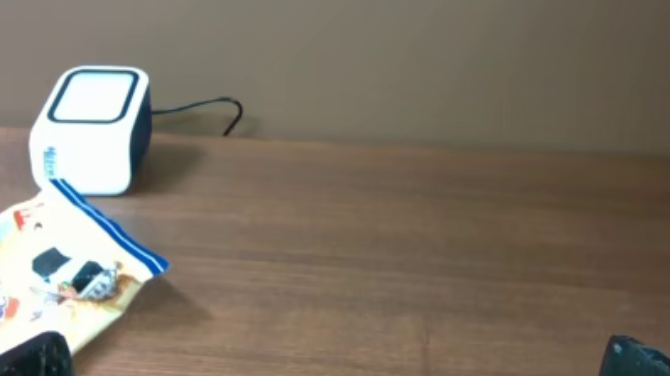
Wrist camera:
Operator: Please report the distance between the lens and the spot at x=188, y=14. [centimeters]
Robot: 57.9 centimeters or so.
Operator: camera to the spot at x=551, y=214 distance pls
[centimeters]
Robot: About 50.6 centimeters.
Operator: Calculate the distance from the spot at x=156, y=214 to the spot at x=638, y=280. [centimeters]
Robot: Just about 39.7 centimeters.
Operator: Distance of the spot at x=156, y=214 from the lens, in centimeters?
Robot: I'd estimate 47.8 centimeters.
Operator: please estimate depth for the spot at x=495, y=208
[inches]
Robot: The depth is 20.3 inches.
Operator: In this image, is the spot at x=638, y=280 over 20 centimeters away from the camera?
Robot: yep
